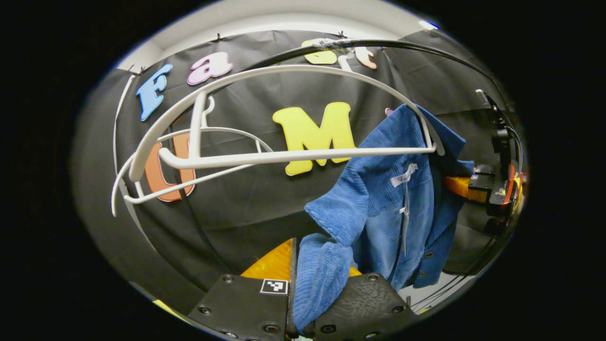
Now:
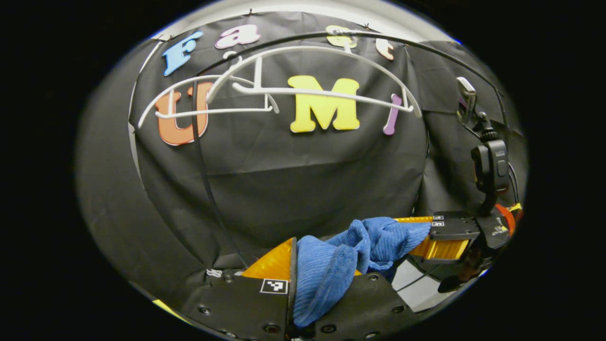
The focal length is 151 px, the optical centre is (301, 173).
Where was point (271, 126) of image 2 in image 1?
[264, 172]
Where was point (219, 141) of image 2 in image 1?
[212, 196]
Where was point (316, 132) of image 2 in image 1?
[315, 170]
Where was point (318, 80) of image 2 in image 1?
[305, 110]
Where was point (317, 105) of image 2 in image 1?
[310, 140]
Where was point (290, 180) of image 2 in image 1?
[297, 225]
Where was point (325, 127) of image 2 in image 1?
[322, 163]
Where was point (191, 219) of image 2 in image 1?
[201, 271]
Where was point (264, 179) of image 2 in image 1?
[269, 228]
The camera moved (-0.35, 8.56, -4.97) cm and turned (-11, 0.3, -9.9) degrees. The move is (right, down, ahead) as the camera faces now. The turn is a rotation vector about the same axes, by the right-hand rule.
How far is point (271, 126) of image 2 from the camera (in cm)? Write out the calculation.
In image 1: (264, 172)
Lens distortion: too large to triangulate
Depth by eye ≈ 57.8 cm
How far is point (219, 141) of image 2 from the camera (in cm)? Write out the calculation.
In image 1: (212, 196)
Lens distortion: too large to triangulate
Depth by eye ≈ 53.9 cm
